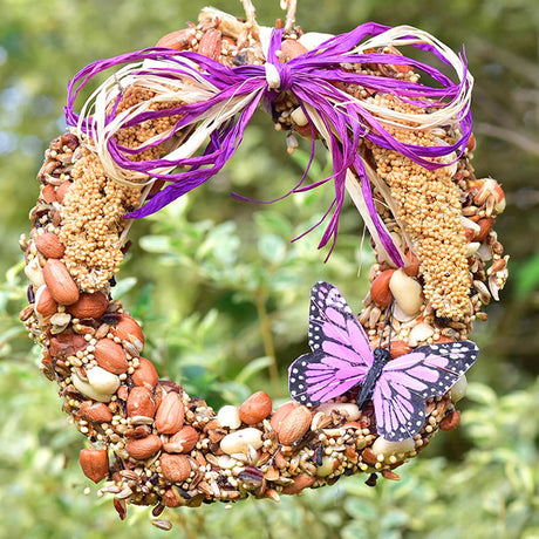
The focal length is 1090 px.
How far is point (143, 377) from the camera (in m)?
0.389
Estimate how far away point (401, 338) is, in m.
0.406
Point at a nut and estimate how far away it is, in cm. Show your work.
Location: (406, 292)
Edge pixels: (395, 271), (416, 313)
Size in pixels = √((416 - 395)² + (313 - 271)²) = 47 px
True size ≈ 1.7 cm
Distance = focal length × true size / size in pixels = 1090 × 1.7 / 47 = 39.4 cm
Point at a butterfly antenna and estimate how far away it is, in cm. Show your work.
Location: (388, 322)
Edge pixels: (381, 347), (391, 294)
Size in pixels = √((391 - 381)² + (347 - 294)²) = 54 px
True size ≈ 2.0 cm
Distance = focal length × true size / size in pixels = 1090 × 2.0 / 54 = 40.4 cm
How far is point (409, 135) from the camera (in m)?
0.395
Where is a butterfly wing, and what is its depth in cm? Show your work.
Location: (329, 349)
Edge pixels: (319, 403), (339, 291)
Size in pixels = √((339 - 319)² + (403 - 291)²) = 114 px
True size ≈ 4.1 cm
Distance = focal length × true size / size in pixels = 1090 × 4.1 / 114 = 39.2 cm
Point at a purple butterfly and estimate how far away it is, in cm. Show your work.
Location: (373, 368)
Edge pixels: (309, 345), (445, 391)
Size in pixels = √((445 - 309)² + (391 - 345)²) = 144 px
True size ≈ 5.1 cm
Distance = focal length × true size / size in pixels = 1090 × 5.1 / 144 = 38.6 cm
